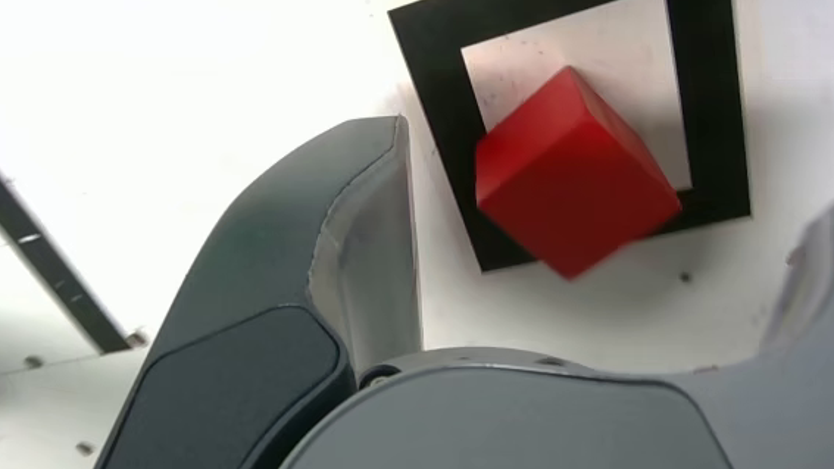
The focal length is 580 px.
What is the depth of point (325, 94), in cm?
19.4
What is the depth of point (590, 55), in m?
0.178
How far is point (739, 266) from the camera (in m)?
0.209
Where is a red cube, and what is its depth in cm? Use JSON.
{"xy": [571, 181], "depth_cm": 15.3}
